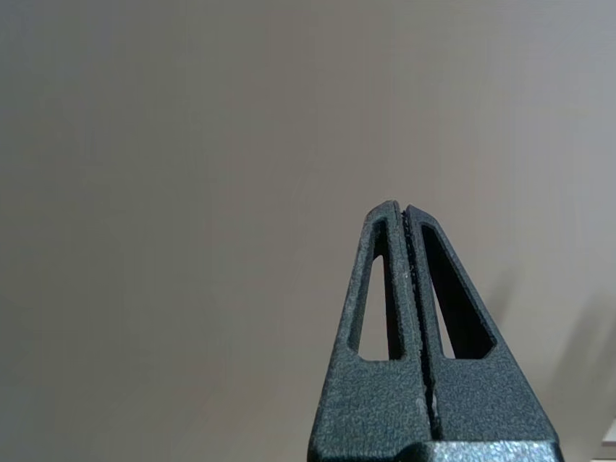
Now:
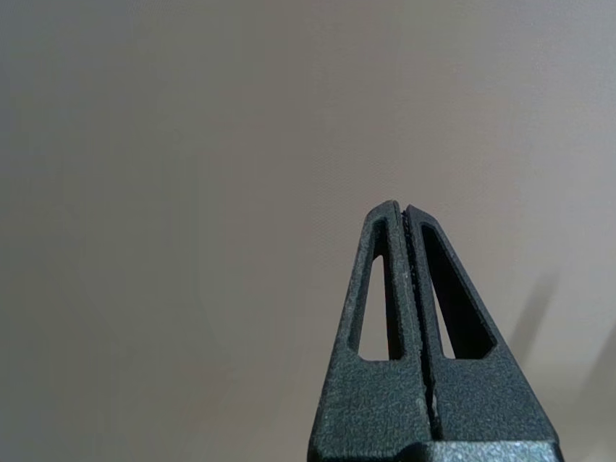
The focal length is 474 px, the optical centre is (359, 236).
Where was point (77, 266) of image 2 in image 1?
[32, 264]
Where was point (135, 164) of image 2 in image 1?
[84, 162]
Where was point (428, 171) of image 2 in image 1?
[378, 169]
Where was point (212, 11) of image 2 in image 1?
[151, 7]
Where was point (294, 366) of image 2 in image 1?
[257, 364]
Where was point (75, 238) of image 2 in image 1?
[29, 236]
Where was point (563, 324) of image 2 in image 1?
[525, 323]
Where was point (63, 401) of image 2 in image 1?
[27, 400]
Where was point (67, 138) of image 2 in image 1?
[14, 135]
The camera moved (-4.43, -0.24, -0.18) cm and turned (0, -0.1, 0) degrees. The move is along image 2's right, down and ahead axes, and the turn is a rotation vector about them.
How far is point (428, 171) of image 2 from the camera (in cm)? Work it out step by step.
Match in image 1: (378, 169)
Lens distortion: small
Corrected for the turn = (378, 169) rotated by (0, 0.1, 0) degrees = (379, 169)
Shift in x = 379 - 428 = -49 px
Pixels from centre = 379 - 359 = 20 px
Depth = (focal length * move right - pixels from centre * move ahead) / shift = (474 * (-4.43) - 20 * (-0.18)) / (-49) = (-2099.82 - (-3.6)) / (-49) = -2096.22 / (-49) = 42.8 cm
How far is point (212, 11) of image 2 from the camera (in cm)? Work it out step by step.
Match in image 1: (151, 7)
Lens distortion: small
Corrected for the turn = (151, 7) rotated by (0, 0.1, 0) degrees = (152, 7)
Shift in x = 152 - 212 = -60 px
Pixels from centre = 152 - 359 = -207 px
Depth = (focal length * move right - pixels from centre * move ahead) / shift = (474 * (-4.43) - (-207) * (-0.18)) / (-60) = (-2099.82 - 37.26) / (-60) = -2137.08 / (-60) = 35.6 cm
